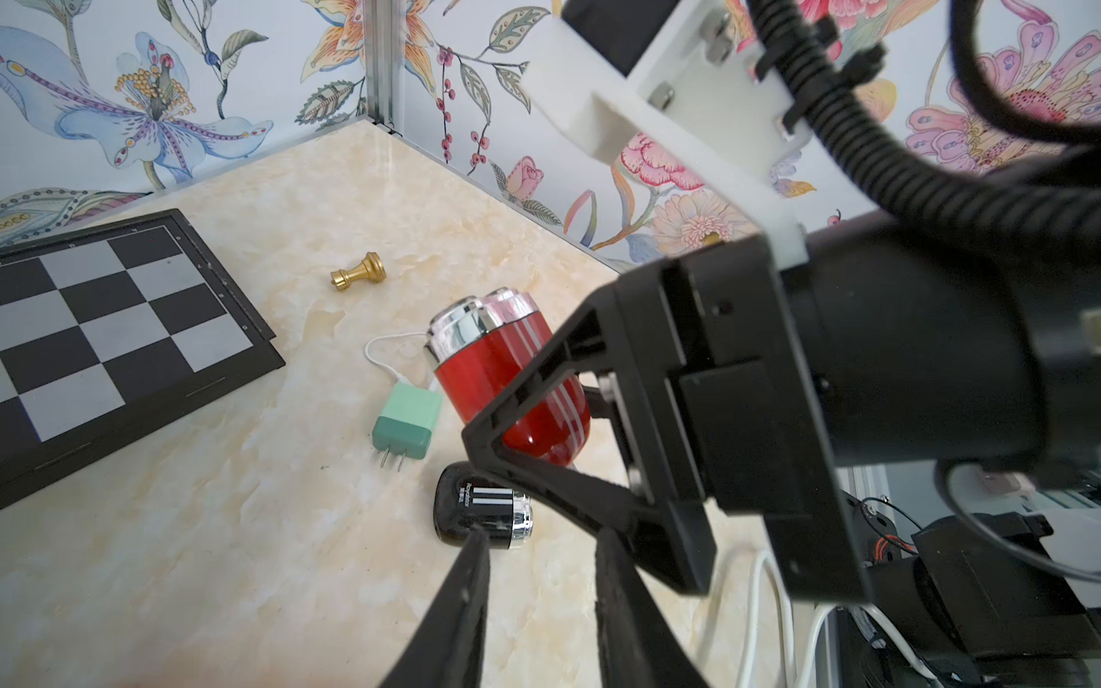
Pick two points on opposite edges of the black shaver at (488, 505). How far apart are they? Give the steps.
True size ≈ 6.9 cm
Edge pixels: (434, 501), (532, 509)
Apparent size = √((532 − 434)² + (509 − 501)²) = 98 px
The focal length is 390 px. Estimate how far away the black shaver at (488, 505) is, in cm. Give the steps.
Depth = focal length × true size / apparent size = 390 × 6.9 / 98 = 27.5 cm
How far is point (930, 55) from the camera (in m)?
0.353
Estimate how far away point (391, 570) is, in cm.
26.1
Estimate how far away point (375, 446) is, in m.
0.299
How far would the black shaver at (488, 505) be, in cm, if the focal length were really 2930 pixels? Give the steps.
Depth = focal length × true size / apparent size = 2930 × 6.9 / 98 = 206.3 cm
